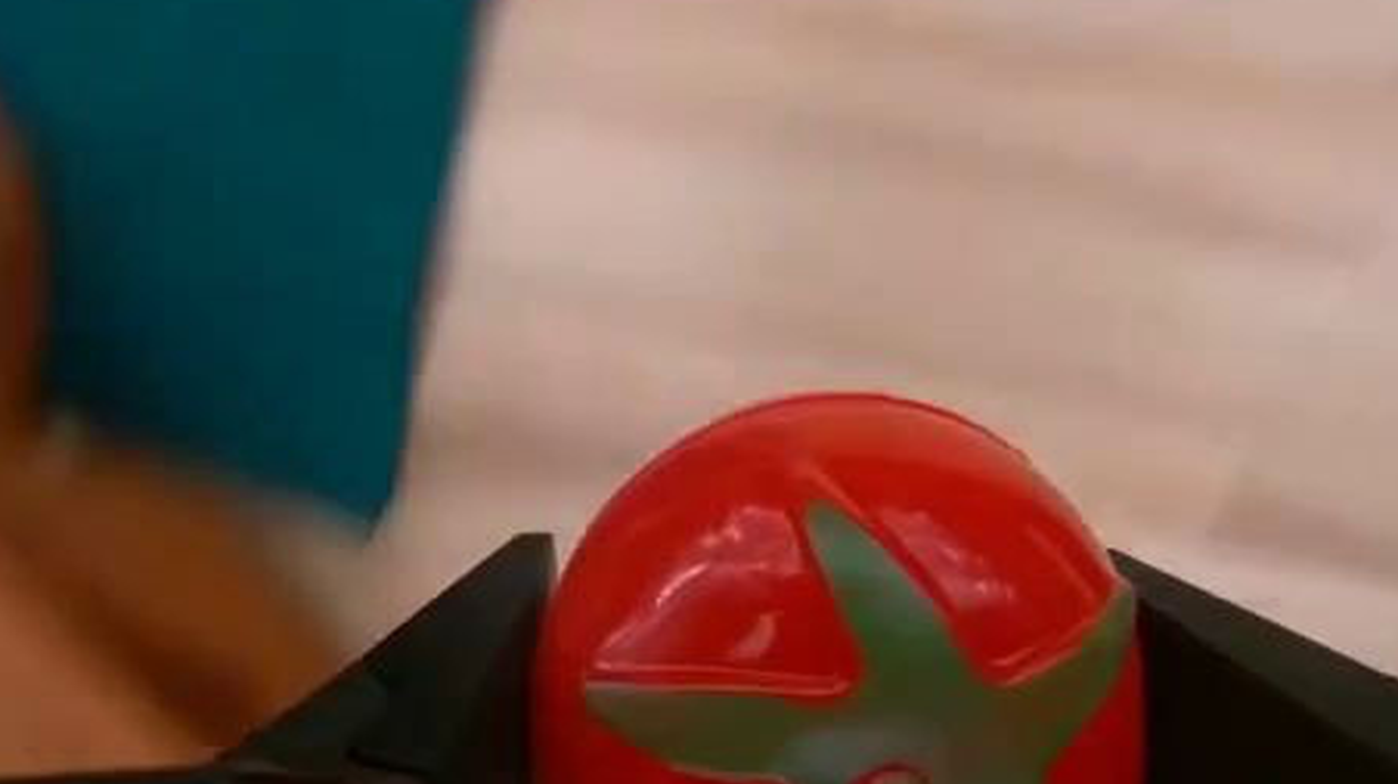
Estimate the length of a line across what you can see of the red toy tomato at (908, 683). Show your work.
Actual span ≈ 4.8 cm
Endpoints: (537, 683), (1139, 683)
Apparent span = 1139 - 537 = 602 px
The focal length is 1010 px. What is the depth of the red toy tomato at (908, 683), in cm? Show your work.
Distance = focal length · actual span / apparent span = 1010 · 4.8 / 602 = 8.1 cm
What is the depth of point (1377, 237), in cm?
17.9
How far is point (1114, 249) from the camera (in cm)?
18.8
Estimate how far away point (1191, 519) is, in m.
0.199
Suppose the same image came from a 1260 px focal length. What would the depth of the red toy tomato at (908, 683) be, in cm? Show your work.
Distance = focal length · actual span / apparent span = 1260 · 4.8 / 602 = 10.0 cm
